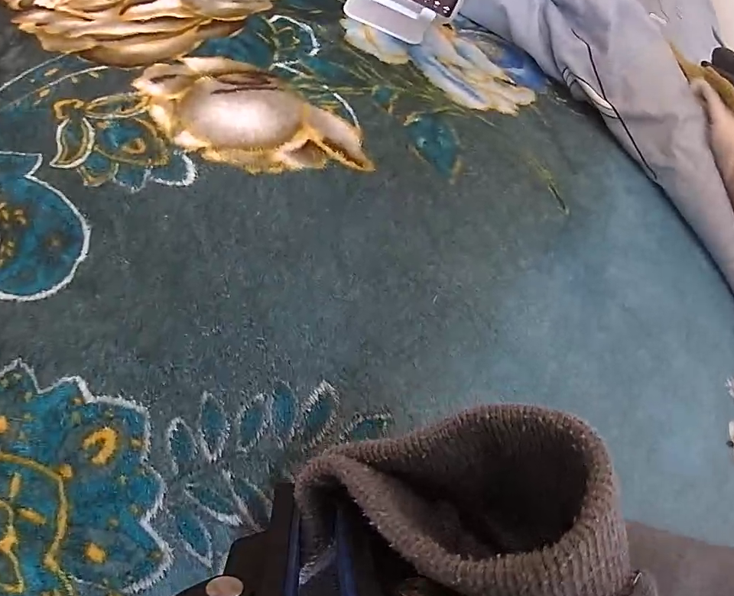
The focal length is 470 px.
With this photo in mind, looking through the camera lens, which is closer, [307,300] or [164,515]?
[164,515]

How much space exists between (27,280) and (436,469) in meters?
0.17

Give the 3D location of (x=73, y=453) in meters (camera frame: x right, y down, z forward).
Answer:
(-0.099, 0.050, 0.130)

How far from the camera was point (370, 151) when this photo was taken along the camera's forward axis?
248mm

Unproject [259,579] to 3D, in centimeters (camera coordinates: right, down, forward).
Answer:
(-1.8, 4.9, 7.1)

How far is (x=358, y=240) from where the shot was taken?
21.5cm

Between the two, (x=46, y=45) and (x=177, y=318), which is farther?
(x=46, y=45)

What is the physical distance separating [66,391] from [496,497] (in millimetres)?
143

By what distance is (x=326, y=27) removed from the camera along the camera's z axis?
29.3 centimetres

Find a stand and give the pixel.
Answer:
(391, 15)

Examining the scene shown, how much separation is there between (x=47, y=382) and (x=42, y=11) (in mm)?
264

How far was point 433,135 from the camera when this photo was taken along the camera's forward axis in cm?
27.3

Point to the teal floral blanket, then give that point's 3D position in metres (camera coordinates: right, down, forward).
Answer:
[228, 264], at (-0.056, -0.014, 0.187)

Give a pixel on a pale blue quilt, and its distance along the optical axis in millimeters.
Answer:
(595, 27), 322 millimeters

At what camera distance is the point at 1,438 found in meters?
0.12

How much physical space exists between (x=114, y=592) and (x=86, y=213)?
0.15 meters

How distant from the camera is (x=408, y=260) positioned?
0.721ft

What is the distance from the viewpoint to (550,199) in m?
0.29

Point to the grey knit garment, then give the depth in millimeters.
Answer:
(488, 509), 99 millimeters

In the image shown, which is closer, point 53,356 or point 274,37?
point 53,356

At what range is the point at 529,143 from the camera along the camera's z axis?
30.8cm
